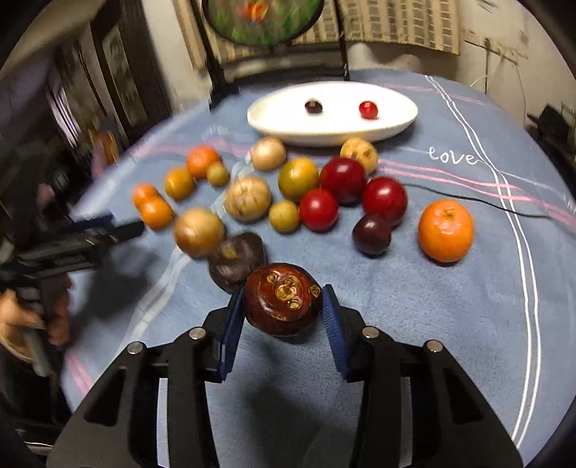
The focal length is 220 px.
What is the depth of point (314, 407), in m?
0.096
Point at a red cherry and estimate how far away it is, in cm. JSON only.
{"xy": [319, 205], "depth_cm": 16.6}
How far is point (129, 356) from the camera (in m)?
0.055
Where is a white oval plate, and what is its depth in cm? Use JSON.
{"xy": [279, 114], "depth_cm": 33.6}
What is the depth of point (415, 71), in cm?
70.9
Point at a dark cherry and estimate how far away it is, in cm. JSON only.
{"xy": [373, 233], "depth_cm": 14.0}
